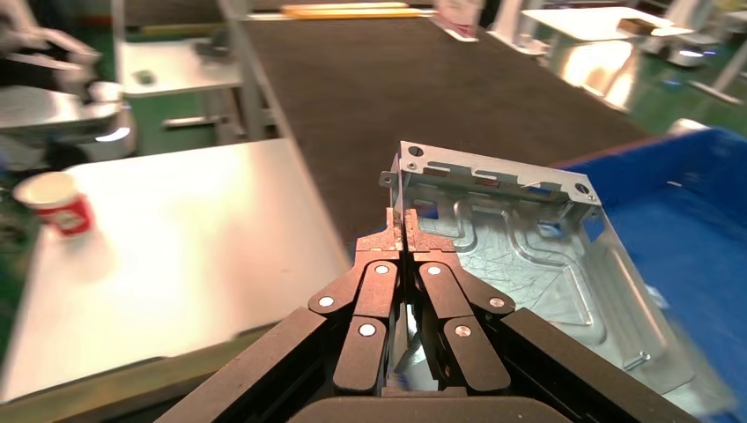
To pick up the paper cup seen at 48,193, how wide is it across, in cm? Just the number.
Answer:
8.4
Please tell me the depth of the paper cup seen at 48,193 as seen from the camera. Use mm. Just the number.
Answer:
667
